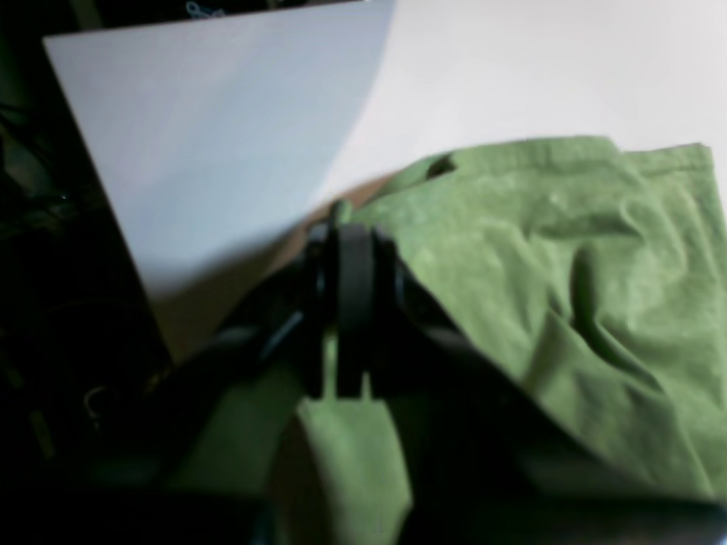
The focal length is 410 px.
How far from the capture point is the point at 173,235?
185 millimetres

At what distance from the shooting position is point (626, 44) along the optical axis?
390mm

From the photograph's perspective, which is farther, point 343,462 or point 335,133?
point 335,133

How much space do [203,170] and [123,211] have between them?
42 mm

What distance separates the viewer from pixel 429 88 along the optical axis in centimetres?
27.8

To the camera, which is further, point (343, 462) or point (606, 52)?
point (606, 52)

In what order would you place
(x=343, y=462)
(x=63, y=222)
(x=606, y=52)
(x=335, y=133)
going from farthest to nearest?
(x=63, y=222) > (x=606, y=52) > (x=335, y=133) > (x=343, y=462)

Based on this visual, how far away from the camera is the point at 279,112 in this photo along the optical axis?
0.226 meters

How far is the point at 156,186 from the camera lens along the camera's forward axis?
0.618ft

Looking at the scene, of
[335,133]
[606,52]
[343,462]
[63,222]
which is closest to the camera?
[343,462]

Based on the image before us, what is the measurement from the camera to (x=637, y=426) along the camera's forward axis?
233 mm

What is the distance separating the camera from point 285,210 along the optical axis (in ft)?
0.693

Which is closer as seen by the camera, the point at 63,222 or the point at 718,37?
the point at 718,37

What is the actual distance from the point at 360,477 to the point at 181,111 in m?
0.194

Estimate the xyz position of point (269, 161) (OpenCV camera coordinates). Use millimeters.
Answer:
(-50, -59, 215)

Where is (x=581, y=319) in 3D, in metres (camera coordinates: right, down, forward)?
(0.127, 0.027, 0.248)

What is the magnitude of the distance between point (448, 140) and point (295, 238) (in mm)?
128

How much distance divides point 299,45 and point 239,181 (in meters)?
0.101

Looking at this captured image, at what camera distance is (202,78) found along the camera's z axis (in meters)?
0.213

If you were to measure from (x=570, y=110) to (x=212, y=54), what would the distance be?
26.6 cm

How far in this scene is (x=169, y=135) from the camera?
0.648ft

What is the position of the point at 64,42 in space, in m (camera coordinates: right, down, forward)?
(-0.145, -0.112, 0.190)

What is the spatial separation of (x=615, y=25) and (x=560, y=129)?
0.541 ft
